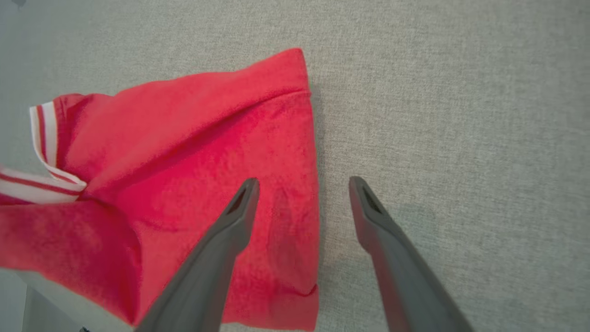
Q1. Camera distance of the surface at (x=278, y=195)? Use inches.
A1. 6.1

Q2. How far off is the surface at (x=209, y=133) from whoever took this picture? Use inches.
A2. 6.8

Q3. Is the surface at (x=415, y=255) further away from the camera than the surface at (x=345, y=26)?
A3. no

Q4. I'd like the distance from the camera to the surface at (x=355, y=17). Use inches.
A4. 6.4

